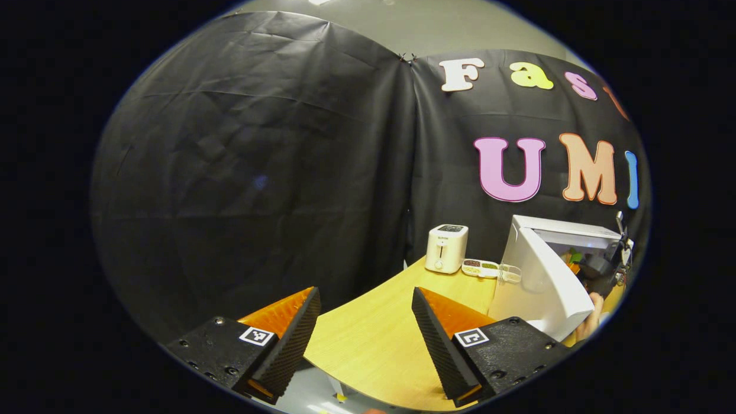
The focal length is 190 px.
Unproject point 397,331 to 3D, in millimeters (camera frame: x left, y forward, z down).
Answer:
(-55, 272, 258)

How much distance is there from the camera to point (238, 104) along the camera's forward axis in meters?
0.31

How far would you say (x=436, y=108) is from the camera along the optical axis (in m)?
0.75

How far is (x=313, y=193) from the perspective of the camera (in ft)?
1.57

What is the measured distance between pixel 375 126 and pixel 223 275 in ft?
2.28

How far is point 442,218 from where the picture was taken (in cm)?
78.5

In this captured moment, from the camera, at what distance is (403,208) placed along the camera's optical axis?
77.2cm

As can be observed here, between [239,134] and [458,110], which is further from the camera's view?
[458,110]

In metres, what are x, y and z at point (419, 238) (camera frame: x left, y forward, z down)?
(-0.231, 0.821, 0.159)

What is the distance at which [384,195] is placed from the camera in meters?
0.71

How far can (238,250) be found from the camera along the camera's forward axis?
34.2 cm

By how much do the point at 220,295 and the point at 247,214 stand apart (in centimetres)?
23.8

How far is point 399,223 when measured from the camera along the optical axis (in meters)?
0.76

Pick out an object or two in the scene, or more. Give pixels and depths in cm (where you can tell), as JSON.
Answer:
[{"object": "table", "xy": [379, 340], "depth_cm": 24.5}, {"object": "white microwave oven", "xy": [571, 234]}, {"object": "small white toaster", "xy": [445, 248], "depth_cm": 50.8}]

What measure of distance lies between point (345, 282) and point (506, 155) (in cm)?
79.1

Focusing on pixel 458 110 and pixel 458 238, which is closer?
pixel 458 238

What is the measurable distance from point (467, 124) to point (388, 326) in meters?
0.86
